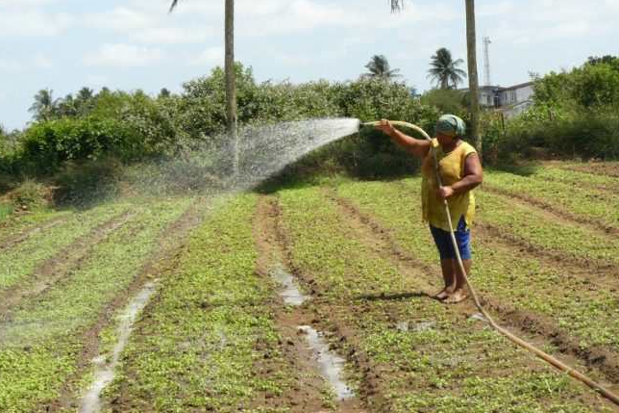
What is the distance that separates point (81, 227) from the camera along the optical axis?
13.9 meters

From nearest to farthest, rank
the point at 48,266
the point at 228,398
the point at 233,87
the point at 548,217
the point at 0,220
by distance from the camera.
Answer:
the point at 228,398 < the point at 48,266 < the point at 548,217 < the point at 0,220 < the point at 233,87

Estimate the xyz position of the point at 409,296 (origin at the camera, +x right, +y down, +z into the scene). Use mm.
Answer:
(976, 869, 7834)

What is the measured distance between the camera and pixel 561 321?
649cm

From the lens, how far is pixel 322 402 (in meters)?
5.23

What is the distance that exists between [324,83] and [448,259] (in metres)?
14.7

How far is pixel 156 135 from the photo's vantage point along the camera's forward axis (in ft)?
62.3

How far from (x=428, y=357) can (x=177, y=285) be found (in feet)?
13.0

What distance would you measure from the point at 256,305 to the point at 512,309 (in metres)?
2.47

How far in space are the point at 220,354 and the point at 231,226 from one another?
697 centimetres

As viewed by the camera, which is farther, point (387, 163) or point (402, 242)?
point (387, 163)

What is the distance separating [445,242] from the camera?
24.9ft

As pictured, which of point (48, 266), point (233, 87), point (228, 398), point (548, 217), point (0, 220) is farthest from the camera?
point (233, 87)

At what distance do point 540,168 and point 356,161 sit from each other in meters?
4.38

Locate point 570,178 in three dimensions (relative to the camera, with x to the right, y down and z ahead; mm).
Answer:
(5495, -587, 16968)

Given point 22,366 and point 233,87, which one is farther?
point 233,87

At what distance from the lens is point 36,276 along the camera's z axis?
996 centimetres

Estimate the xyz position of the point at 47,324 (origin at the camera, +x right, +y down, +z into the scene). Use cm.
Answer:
(-243, 110, 747)

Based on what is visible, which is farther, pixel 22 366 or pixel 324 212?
pixel 324 212

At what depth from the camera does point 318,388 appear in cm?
552

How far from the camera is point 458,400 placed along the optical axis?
4979mm

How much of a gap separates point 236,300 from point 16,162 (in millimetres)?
12800

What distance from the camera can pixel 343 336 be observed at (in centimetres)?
670
